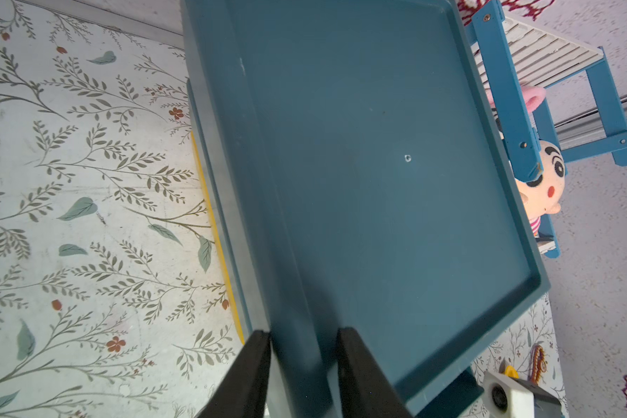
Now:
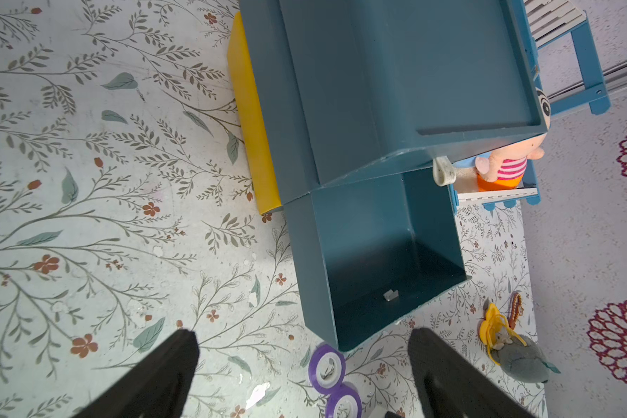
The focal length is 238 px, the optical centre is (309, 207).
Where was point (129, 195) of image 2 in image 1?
[91, 334]
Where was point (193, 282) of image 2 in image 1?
[165, 416]
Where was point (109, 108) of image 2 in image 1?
[67, 242]
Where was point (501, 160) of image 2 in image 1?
hidden
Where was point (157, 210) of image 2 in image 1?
[123, 344]
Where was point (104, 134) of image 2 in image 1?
[62, 272]
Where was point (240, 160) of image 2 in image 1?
[214, 265]
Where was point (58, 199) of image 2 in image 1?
[13, 357]
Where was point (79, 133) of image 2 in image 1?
[35, 277]
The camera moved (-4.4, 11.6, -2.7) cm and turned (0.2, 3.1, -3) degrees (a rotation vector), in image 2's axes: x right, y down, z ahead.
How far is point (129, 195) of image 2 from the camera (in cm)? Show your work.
Match in image 1: (91, 334)
Lens distortion: small, but non-square pixels can throw off triangulation
Depth ~ 24.3 cm
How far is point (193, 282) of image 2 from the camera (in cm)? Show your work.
Match in image 1: (165, 416)
Lens distortion: small, but non-square pixels can throw off triangulation
Depth ~ 25.8 cm
